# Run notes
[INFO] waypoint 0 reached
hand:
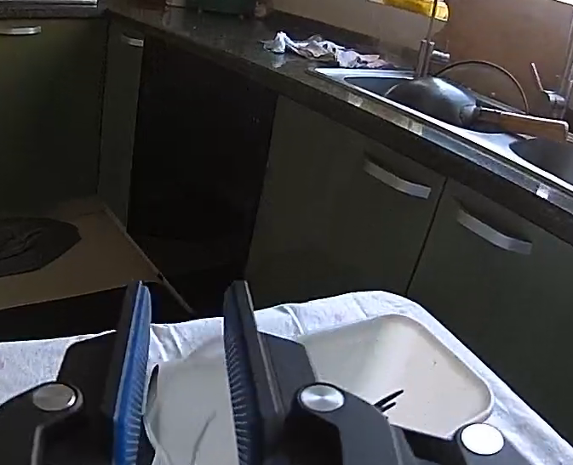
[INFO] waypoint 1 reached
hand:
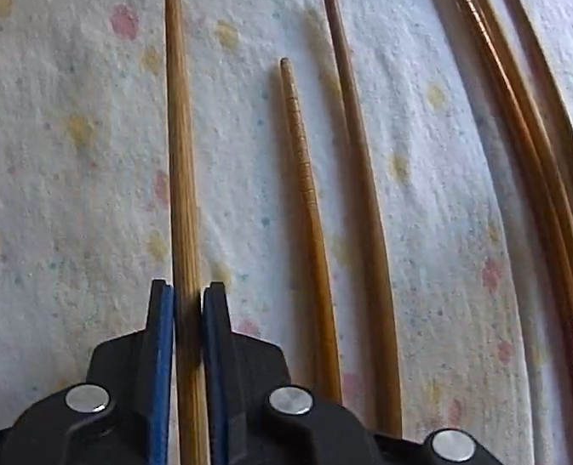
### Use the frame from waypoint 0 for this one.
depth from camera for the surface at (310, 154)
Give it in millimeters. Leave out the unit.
963

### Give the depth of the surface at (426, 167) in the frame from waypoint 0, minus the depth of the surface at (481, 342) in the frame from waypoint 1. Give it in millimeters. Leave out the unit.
594

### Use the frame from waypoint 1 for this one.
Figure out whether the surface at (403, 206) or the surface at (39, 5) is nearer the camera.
surface at (39, 5)

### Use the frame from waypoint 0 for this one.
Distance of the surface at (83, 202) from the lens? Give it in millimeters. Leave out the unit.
1876

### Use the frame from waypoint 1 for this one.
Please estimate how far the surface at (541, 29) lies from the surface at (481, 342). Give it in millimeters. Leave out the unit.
119

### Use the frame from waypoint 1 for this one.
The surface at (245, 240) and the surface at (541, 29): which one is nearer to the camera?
surface at (245, 240)

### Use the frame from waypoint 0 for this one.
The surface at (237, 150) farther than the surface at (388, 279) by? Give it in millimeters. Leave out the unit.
273

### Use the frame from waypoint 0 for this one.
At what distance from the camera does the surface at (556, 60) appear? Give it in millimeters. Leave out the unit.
1021

